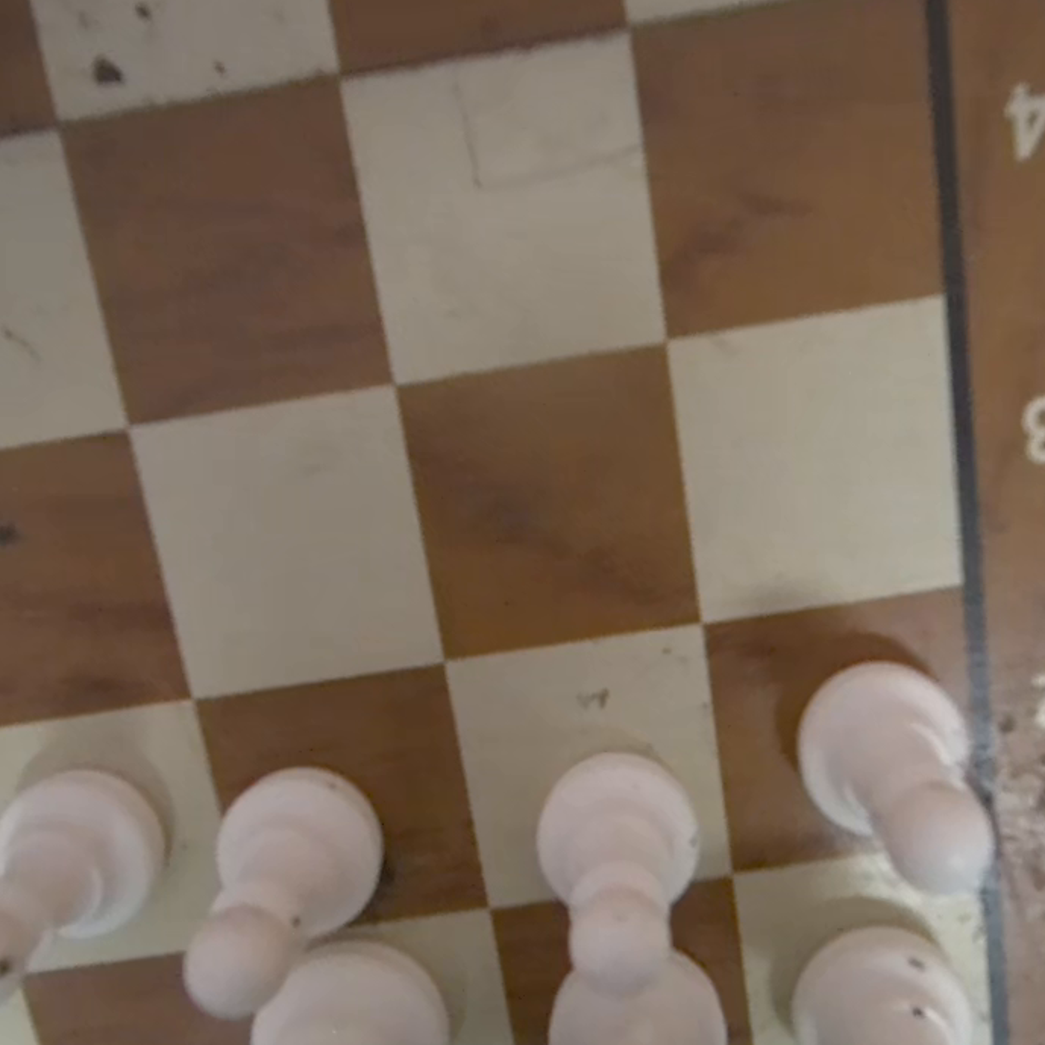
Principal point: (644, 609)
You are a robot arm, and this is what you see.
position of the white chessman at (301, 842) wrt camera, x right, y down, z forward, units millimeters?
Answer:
(-30, 23, 99)
